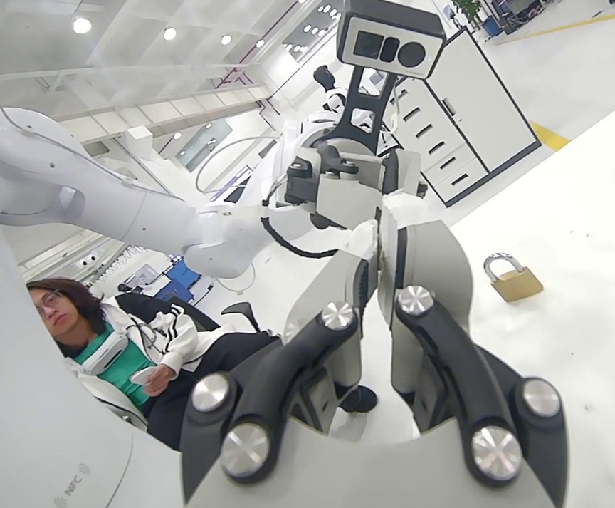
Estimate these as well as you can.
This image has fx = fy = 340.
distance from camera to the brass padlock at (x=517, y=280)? ~33.6 cm.
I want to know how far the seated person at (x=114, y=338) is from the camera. ~154.2 cm.
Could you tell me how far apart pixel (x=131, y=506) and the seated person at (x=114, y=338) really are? ~132.2 cm.
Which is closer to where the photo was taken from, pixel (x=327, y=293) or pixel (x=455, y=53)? Pixel (x=327, y=293).
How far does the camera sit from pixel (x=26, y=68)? ~352.1 cm.
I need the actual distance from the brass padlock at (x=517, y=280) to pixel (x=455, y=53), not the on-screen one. ~172.0 cm.
